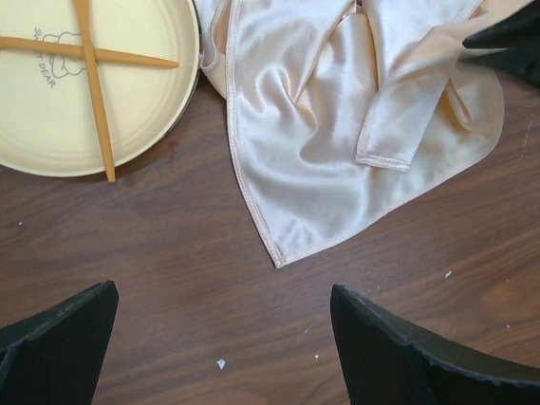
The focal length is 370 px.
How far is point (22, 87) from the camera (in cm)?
27.7
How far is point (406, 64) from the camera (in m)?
0.271
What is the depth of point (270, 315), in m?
0.330
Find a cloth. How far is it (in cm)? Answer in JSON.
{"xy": [357, 111], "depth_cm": 30.0}
